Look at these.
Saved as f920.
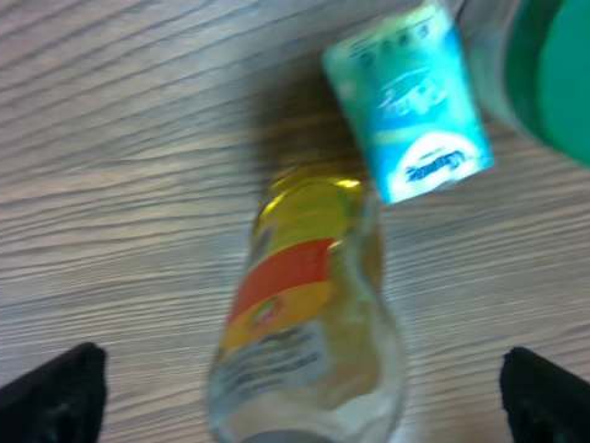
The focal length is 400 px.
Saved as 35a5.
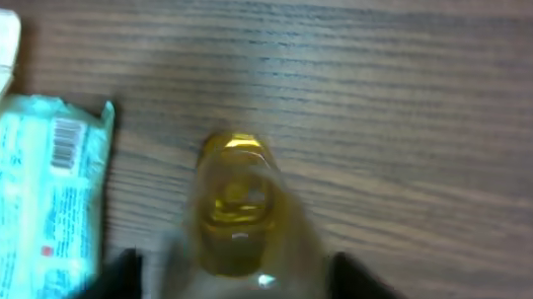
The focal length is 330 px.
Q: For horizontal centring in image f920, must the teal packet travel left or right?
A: Left
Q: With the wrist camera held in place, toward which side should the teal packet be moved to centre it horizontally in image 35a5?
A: Right
